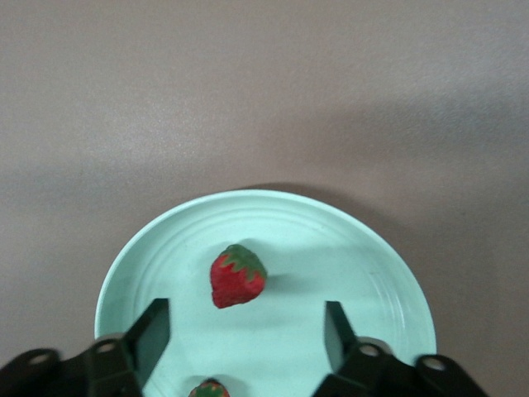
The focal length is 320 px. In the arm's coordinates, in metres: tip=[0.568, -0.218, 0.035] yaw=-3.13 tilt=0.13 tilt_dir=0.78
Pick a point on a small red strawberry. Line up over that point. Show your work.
Small red strawberry: pixel (237, 273)
Spot straight below the gripper: (252, 303)
Gap right in the image ≈ -0.008 m
Gap up in the image ≈ 0.020 m
Image right, in the arm's axes = (cos(yaw), sin(yaw)) = (cos(-3.13), sin(-3.13)) = (-1.000, -0.012)
Image up, in the arm's axes = (-sin(yaw), cos(yaw)) = (0.012, -1.000)
Move = gap right * image right + gap up * image up = -0.008 * (-1.000, -0.012) + 0.020 * (0.012, -1.000) = (0.008, -0.020) m
New position = tip + move = (0.568, -0.218) + (0.008, -0.020) = (0.576, -0.238) m
Length of the move = sqrt(0.008^2 + (-0.020)^2) = 0.022 m
Lined up before the move (within 0.02 m)? 0.022 >= 0.02, so no
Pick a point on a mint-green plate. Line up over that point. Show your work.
Mint-green plate: pixel (261, 346)
Spot straight below the gripper: (252, 303)
Gap right in the image ≈ 0.003 m
Gap up in the image ≈ -0.038 m
Image right, in the arm's axes = (cos(yaw), sin(yaw)) = (cos(-3.13), sin(-3.13)) = (-1.000, -0.012)
Image up, in the arm's axes = (-sin(yaw), cos(yaw)) = (0.012, -1.000)
Move = gap right * image right + gap up * image up = 0.003 * (-1.000, -0.012) + (-0.038) * (0.012, -1.000) = (-0.003, 0.038) m
New position = tip + move = (0.568, -0.218) + (-0.003, 0.038) = (0.565, -0.180) m
Length of the move = sqrt((-0.003)^2 + 0.038^2) = 0.038 m
Lined up before the move (within 0.02 m)? 0.038 >= 0.02, so no
